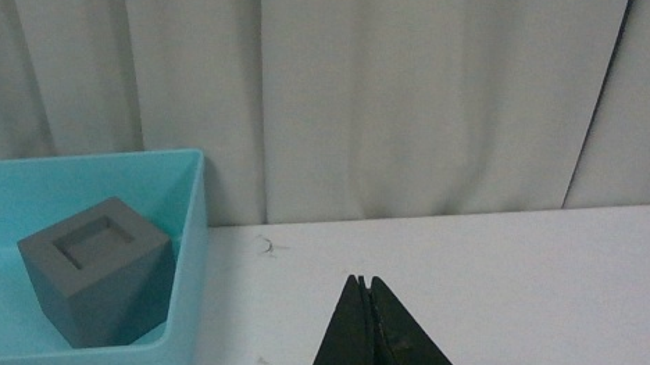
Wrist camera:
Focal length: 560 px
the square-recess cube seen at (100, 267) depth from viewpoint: 41.8 cm.
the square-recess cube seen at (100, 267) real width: 11.9 cm.
